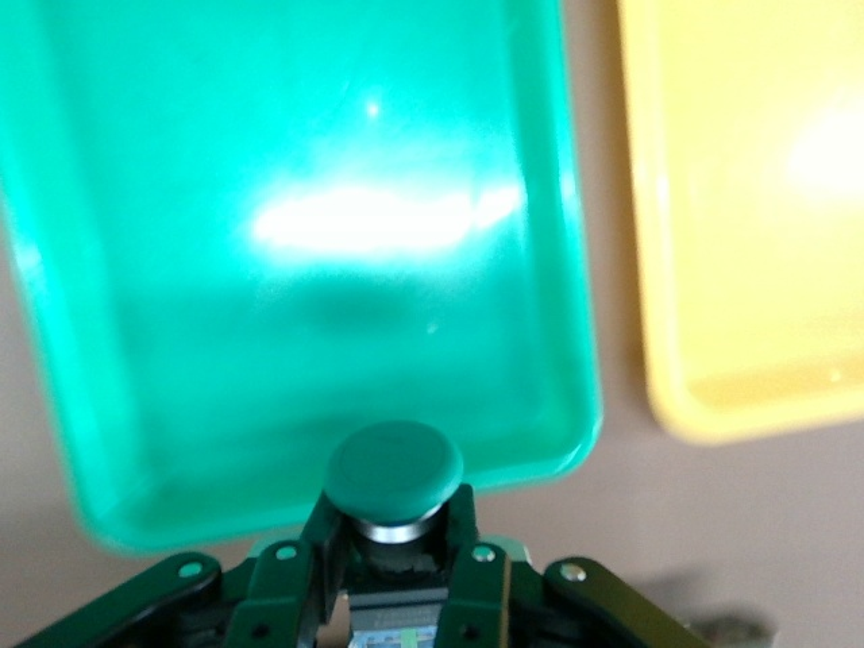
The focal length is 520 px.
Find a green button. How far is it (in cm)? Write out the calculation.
Pixel: (397, 469)
Opposite edges: (327, 473), (462, 473)
Span in pixels = 462 - 327 = 135 px
Real span ≈ 3.6 cm
Distance = focal length × real span / span in pixels = 520 × 3.6 / 135 = 13.9 cm
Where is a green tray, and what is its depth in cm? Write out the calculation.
Pixel: (294, 216)
Opposite edges: (19, 280), (580, 226)
Span in pixels = √((580 - 19)² + (280 - 226)²) = 564 px
Real span ≈ 25.2 cm
Distance = focal length × real span / span in pixels = 520 × 25.2 / 564 = 23.2 cm
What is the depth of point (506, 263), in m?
0.269
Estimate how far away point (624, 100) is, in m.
0.262
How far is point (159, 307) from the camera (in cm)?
25.4
